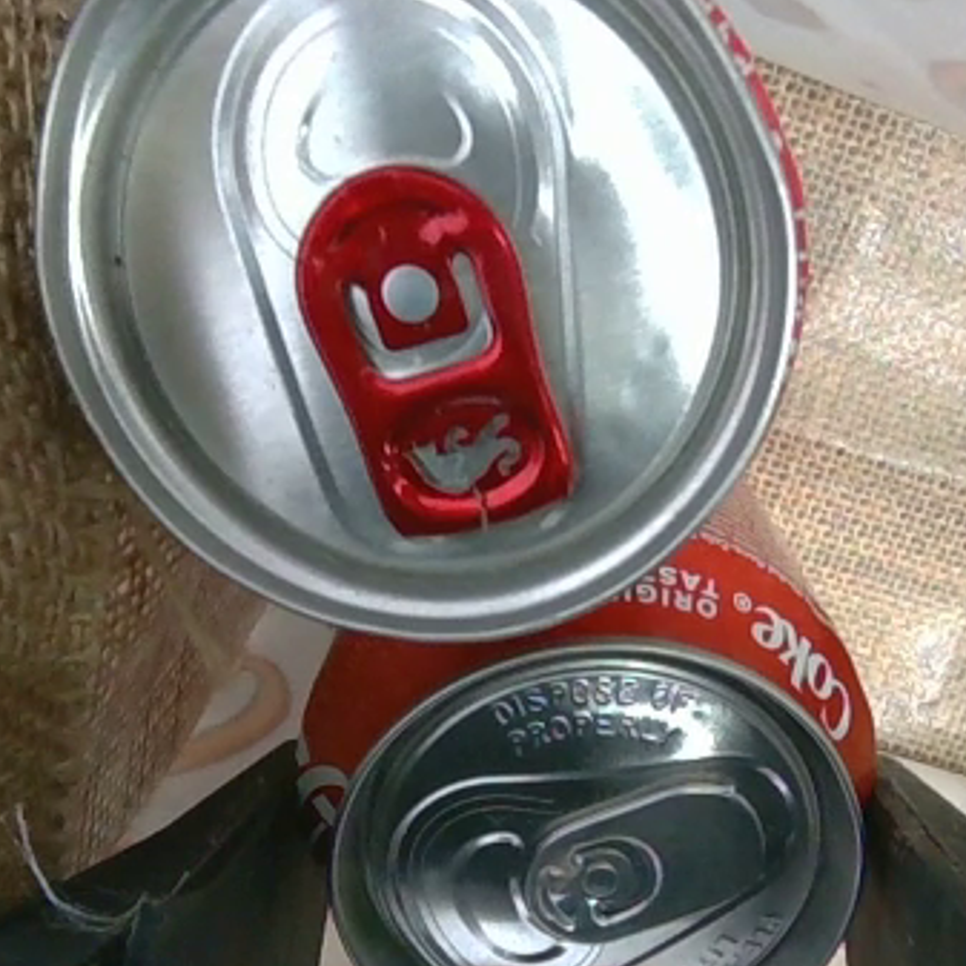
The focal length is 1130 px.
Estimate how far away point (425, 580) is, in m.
0.09
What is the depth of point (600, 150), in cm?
7.3
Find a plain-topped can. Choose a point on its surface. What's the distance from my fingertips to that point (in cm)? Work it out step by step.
Where the fingertips would meet: pixel (578, 769), depth ≈ 14.9 cm
Plain-topped can: pixel (419, 236), depth ≈ 7.3 cm
Ahead = object depth - fingertip depth = 7.3 - 14.9 = -7.6 cm
Right of the fingertips ≈ -0.9 cm
Down from the fingertips ≈ -4.3 cm
Straight-line distance = √(ahead² + right² + down²) = √((-7.6)² + (-0.9)² + (-4.3)²) = 8.8 cm
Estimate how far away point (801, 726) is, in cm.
10.7
